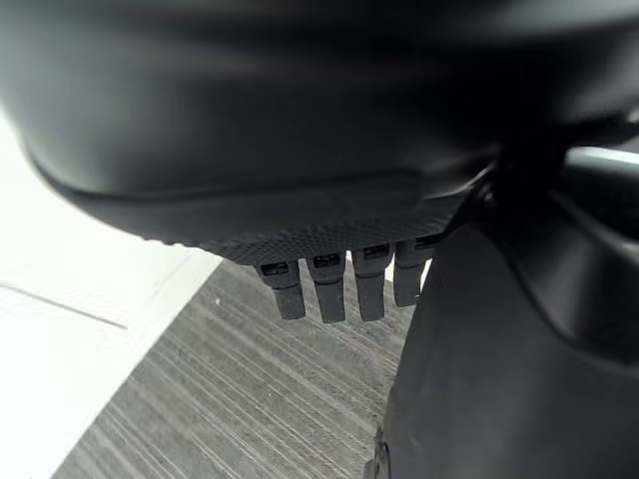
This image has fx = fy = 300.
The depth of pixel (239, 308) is 73.2 centimeters.
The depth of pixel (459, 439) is 6.6 centimeters.
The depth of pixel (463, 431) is 6.5 centimeters.
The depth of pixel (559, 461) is 5.1 centimeters.
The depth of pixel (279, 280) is 12.6 centimeters.
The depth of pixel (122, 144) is 5.1 centimeters.
